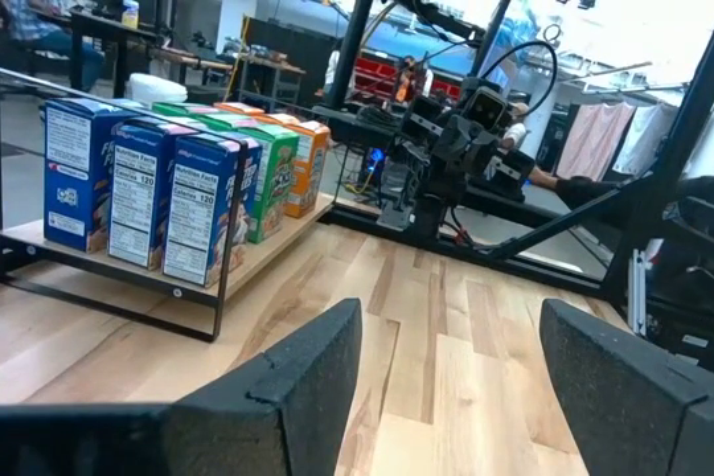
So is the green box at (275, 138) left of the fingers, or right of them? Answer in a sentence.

With the gripper as reference, the green box at (275, 138) sits to the left.

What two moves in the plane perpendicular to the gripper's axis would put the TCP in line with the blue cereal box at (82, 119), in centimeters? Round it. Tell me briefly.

You'd move 27 centimeters left and 3 centimeters up.

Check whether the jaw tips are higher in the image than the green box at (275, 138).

No.

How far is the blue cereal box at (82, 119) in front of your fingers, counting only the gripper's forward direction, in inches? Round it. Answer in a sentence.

Along the gripper's pointing direction, the blue cereal box at (82, 119) lies ahead of the fingertips by 10 inches.

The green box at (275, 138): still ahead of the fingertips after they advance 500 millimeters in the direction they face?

No

